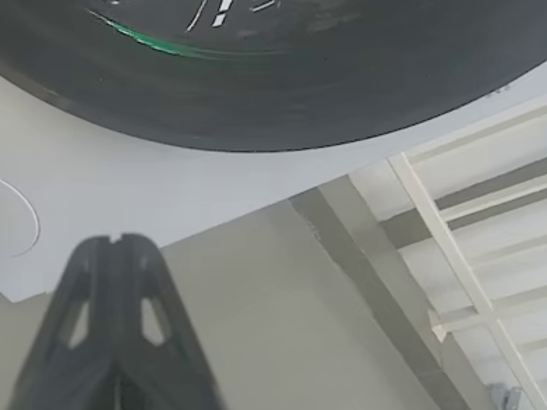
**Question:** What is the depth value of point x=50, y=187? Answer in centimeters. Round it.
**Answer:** Roughly 50 cm.

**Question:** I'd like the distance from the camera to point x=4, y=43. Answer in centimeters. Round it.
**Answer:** Roughly 36 cm.

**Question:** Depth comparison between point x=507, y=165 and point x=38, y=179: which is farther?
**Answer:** Point x=507, y=165.

